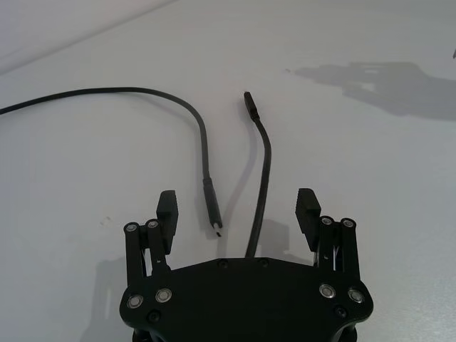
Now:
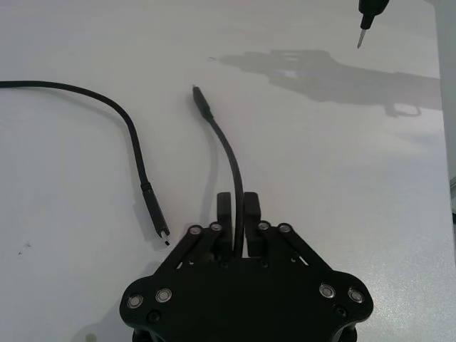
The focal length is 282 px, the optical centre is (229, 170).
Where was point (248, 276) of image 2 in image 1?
on the gripper
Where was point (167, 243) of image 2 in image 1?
[219, 234]
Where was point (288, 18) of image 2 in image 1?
[373, 31]
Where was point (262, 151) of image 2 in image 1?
[325, 161]
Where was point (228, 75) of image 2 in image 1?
[300, 86]
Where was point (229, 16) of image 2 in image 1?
[310, 31]
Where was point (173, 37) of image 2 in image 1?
[252, 51]
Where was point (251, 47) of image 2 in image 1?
[329, 60]
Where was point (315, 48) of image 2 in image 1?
[401, 60]
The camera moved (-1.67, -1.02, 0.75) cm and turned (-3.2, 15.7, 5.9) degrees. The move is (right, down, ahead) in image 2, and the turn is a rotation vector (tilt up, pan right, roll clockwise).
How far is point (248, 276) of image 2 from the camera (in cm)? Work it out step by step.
Match in image 1: it moves with the camera, so can't triangulate
Depth by eye ~ 11.5 cm
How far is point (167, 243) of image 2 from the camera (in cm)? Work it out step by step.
Match in image 1: (219, 234)
Lens distortion: small
Corrected for the turn = (219, 234) rotated by (3.2, -15.7, -5.9) degrees = (146, 225)
Disparity in x = 146 - 167 = -21 px
Pixels from centre = 146 - 229 = -83 px
Depth = (focal length * move right - pixels from centre * move ahead) / disparity = (282 * (-1.67) - (-83) * 0.75) / (-21) = (-470.94 - (-62.25)) / (-21) = -408.69 / (-21) = 19.5 cm
